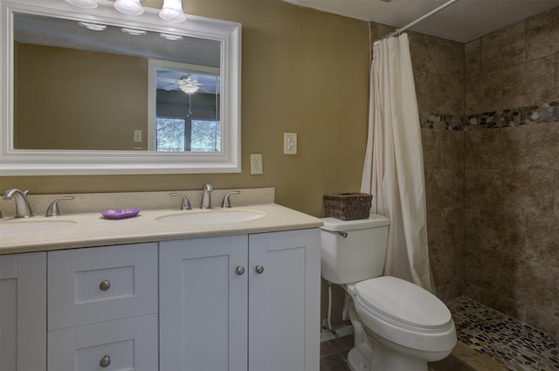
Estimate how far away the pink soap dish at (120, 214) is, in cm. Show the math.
Endpoints: (101, 215), (139, 213)
Physical size ≈ 16.9 cm
Size in the image = √((139 - 101)² + (215 - 213)²) = 38 px
Focal length ≈ 290 px
Depth = focal length × physical size / size in the image = 290 × 16.9 / 38 = 129.0 cm
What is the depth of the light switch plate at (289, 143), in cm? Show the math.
Endpoints: (290, 132), (290, 154)
Physical size ≈ 13.4 cm
Size in the image = 154 - 132 = 22 px
Depth = focal length × physical size / size in the image = 290 × 13.4 / 22 = 176.6 cm
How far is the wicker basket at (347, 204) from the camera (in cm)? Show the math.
Endpoints: (323, 208), (371, 205)
Physical size ≈ 27.7 cm
Size in the image = √((371 - 323)² + (208 - 205)²) = 48 px
Depth = focal length × physical size / size in the image = 290 × 27.7 / 48 = 167.4 cm
